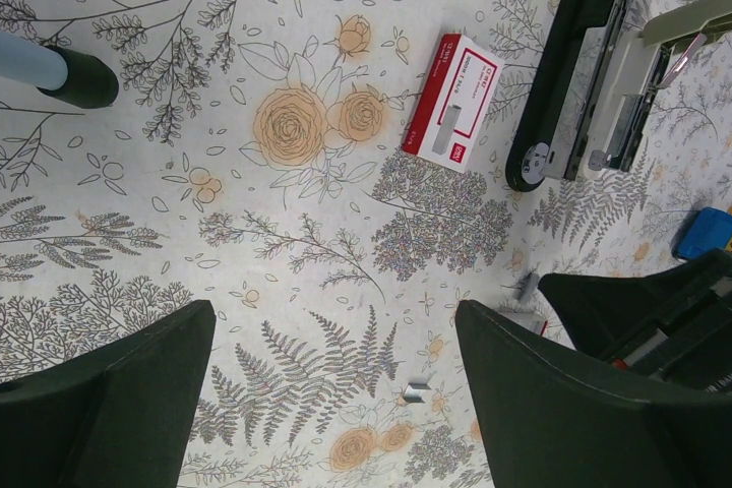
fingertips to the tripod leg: 12 centimeters
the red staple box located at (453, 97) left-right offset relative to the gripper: right: 6 centimeters
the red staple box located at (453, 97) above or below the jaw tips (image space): above
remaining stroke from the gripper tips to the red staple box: 14 centimeters
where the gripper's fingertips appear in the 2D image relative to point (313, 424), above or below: above
